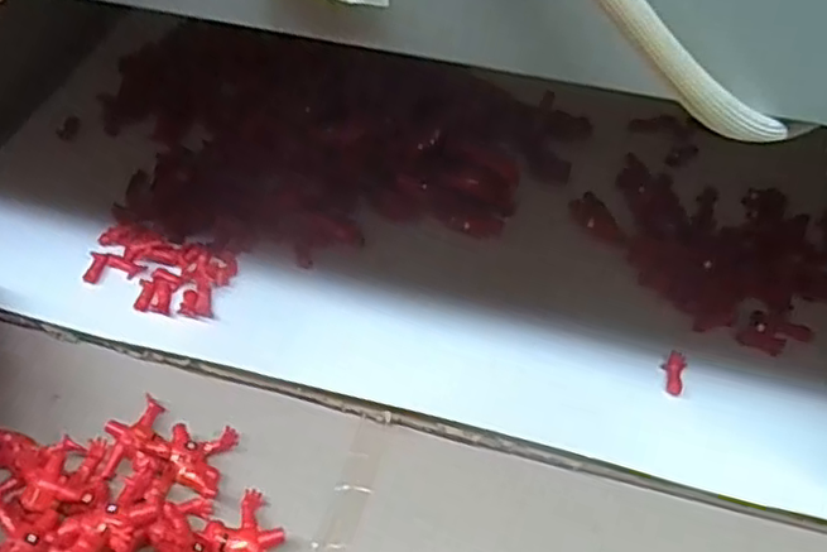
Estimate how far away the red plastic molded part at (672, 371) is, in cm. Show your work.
Edges: (676, 351), (669, 396)
Actual size ≈ 2.3 cm
Apparent size = √((676 - 669)² + (396 - 351)²) = 46 px
Focal length ≈ 780 px
Distance from the camera = focal length × actual size / apparent size = 780 × 2.3 / 46 = 39.0 cm
